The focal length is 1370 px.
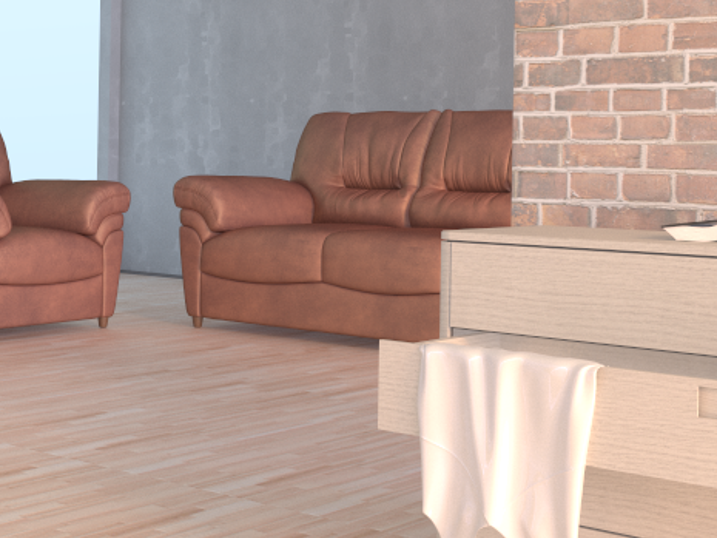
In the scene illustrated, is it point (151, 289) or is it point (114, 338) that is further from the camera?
point (151, 289)

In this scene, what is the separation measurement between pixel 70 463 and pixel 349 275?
88.9 inches

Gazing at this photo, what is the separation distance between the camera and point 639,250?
2.15 meters

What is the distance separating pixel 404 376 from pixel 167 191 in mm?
6273

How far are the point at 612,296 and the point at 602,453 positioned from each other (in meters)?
0.30

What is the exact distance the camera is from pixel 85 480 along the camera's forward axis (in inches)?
121

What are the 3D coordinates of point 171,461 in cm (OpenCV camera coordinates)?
(-45, 46, 330)

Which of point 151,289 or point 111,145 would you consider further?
point 111,145

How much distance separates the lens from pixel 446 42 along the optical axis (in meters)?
7.09

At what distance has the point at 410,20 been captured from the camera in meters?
7.20

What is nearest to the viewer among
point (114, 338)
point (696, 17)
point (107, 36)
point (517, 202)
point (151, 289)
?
point (696, 17)

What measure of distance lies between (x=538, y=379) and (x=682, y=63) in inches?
33.2

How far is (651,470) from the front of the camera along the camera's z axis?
1.93m

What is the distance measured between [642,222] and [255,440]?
4.45 ft

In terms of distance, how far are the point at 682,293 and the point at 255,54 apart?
5.94 meters

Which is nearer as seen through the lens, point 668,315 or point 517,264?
point 668,315

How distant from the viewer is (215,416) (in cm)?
388

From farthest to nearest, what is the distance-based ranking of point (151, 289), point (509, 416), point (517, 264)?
point (151, 289)
point (517, 264)
point (509, 416)

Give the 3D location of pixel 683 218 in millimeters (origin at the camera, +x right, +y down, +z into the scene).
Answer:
(590, -97, 2586)

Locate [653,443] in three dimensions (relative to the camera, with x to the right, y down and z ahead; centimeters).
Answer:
(39, 23, 193)

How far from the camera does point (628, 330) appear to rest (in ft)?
7.11

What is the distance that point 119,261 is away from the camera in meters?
5.78

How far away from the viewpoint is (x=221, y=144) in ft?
26.3
